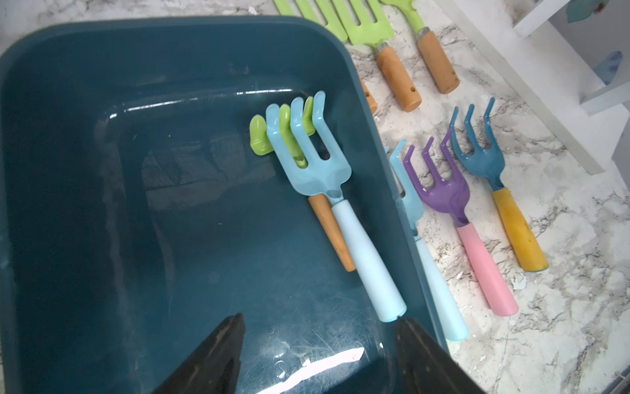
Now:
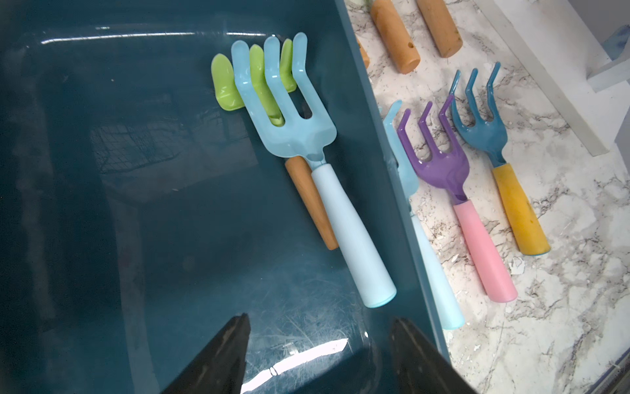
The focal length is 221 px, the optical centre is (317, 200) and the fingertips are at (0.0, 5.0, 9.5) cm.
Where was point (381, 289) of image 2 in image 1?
[393, 305]
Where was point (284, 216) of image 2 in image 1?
[308, 243]
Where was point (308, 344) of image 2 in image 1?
[331, 354]
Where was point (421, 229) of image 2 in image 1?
[427, 249]
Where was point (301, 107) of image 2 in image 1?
[320, 147]
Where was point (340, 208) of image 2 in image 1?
[356, 236]
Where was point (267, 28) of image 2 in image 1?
[290, 83]
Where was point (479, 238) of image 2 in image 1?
[481, 257]
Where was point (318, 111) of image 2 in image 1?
[335, 153]
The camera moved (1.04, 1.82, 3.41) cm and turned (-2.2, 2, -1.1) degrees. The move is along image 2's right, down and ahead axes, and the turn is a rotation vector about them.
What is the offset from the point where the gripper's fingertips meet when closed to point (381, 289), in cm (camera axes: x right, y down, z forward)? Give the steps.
Match in image 1: (393, 305)
Lens distortion: small
Without the rotation = (393, 305) rotated by (2.2, -2, 1.1) degrees = (381, 295)
Shift in y = 295 - 289 = 6 px, too small to triangulate
Estimated depth ≈ 14.8 cm
Right of the camera ≈ 4.2 cm
Down from the camera ≈ 5.5 cm
From the fingertips = (right, down, depth) - fingertips = (4.2, 5.5, 14.8) - (0.0, 5.0, 9.5) = (4.2, 0.5, 5.3) cm
Between the fingers? no
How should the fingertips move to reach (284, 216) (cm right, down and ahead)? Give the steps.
Match in image 1: (308, 243)
Lens distortion: small, but non-square pixels can throw off triangulation
Estimated depth ≈ 19.2 cm
Right of the camera = (x - centre x) * depth / focal length = (284 - 317) * 19.2 / 221 = -2.9 cm
Down from the camera = (y - centre y) * depth / focal length = (216 - 200) * 19.2 / 221 = 1.4 cm
From the fingertips = (right, down, depth) - fingertips = (-2.9, 1.4, 19.2) - (0.0, 5.0, 9.5) = (-2.9, -3.6, 9.7) cm
Between the fingers? no
